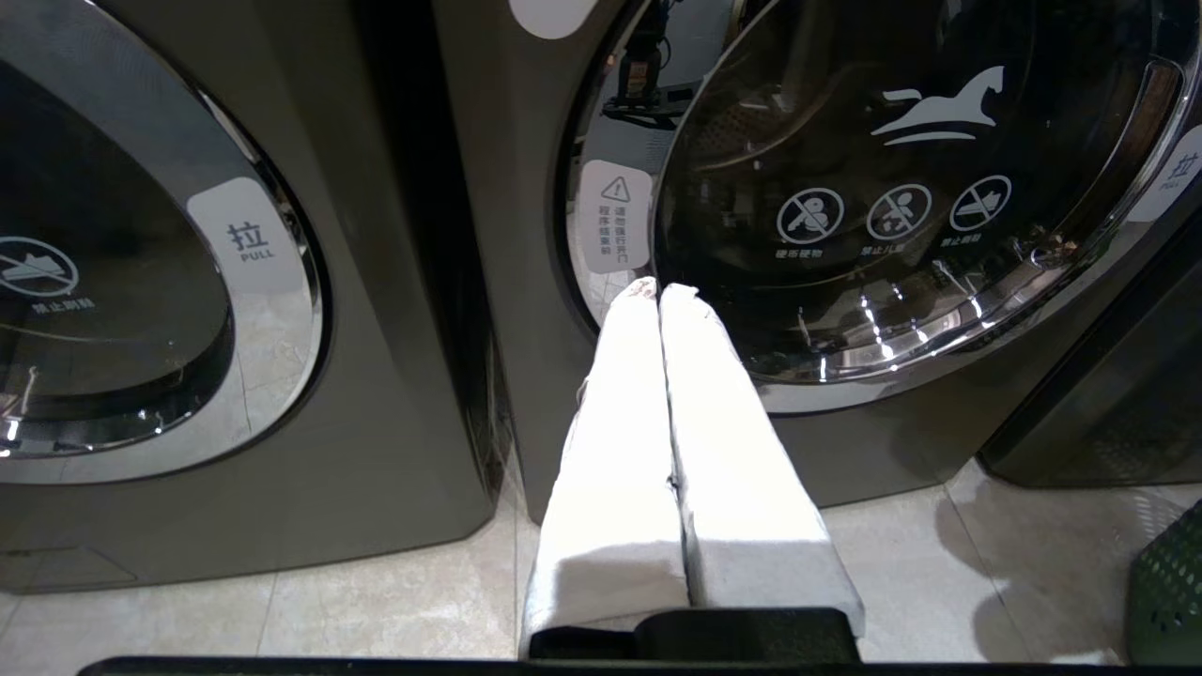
- width of the white PULL label near 615,186 in scene: 5.4 centimeters
- depth at the white PULL label near 615,186: 43.9 centimeters
- the green laundry basket near 1166,569 distance to camera: 75.6 centimeters
